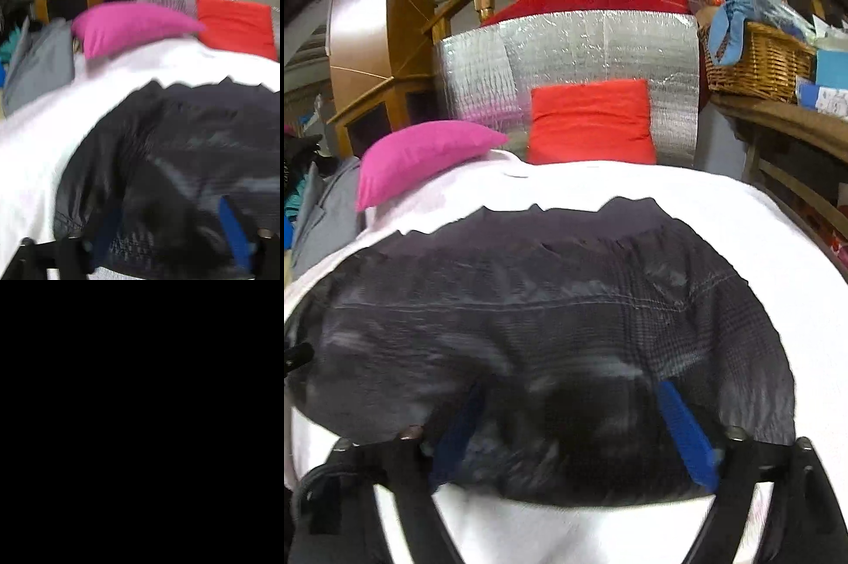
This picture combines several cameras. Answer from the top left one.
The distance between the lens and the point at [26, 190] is 255 millimetres.
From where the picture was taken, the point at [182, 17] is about 474 millimetres away.
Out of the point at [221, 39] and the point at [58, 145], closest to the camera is the point at [58, 145].
